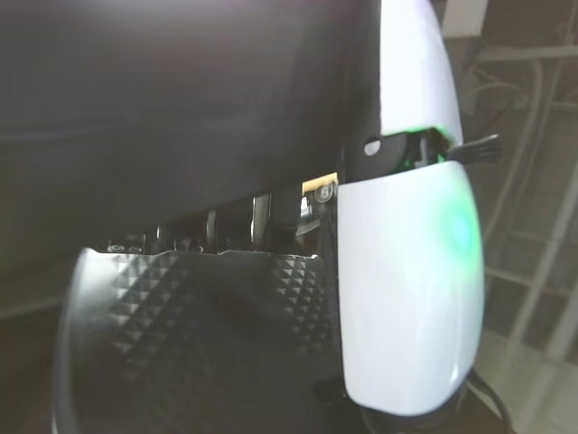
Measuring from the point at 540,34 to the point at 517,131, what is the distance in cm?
49.8

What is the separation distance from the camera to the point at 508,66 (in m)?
1.66

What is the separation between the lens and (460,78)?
1811 millimetres

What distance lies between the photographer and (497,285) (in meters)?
2.07

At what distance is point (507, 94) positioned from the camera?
5.623ft

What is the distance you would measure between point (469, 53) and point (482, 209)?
966mm

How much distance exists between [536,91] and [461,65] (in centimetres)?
44.1

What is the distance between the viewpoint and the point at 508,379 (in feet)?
6.98

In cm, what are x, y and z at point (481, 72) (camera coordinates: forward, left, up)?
(173.7, -108.2, 98.1)

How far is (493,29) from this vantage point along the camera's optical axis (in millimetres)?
1616

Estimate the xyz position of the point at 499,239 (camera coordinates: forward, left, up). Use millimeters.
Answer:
(1994, -1350, -2)

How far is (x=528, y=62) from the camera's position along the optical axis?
1598 millimetres

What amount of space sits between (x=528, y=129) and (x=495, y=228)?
2.076 ft

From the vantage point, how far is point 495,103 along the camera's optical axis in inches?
69.50

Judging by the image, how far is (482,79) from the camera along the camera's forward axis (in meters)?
1.75

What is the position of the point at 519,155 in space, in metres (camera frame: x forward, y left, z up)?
(1.797, -1.347, 0.505)

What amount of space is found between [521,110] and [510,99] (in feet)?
0.29

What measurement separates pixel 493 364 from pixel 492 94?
6.147 feet
